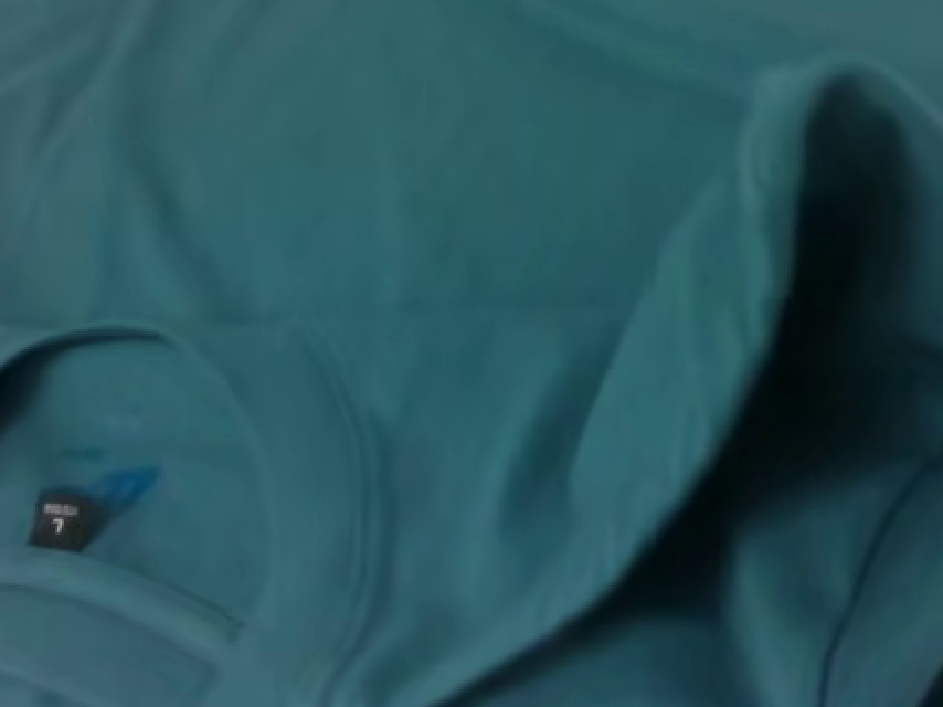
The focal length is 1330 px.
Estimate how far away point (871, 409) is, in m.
0.259
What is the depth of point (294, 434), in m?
0.333
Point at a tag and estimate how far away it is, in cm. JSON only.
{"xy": [69, 518], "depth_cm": 34.6}
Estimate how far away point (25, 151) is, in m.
0.478
